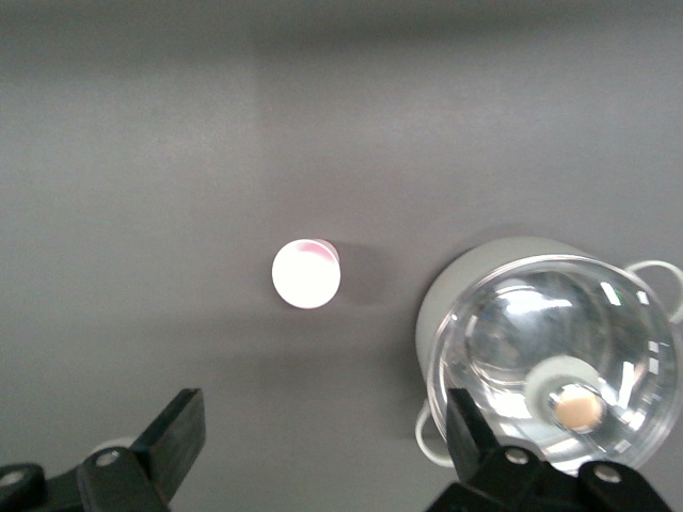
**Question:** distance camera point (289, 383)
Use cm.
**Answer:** 56.9

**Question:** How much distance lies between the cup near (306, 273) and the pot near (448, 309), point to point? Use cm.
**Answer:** 15.9

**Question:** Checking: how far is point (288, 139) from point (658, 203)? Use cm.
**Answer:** 45.6

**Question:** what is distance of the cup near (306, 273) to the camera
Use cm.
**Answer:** 46.3

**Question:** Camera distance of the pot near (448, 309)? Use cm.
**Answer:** 40.8

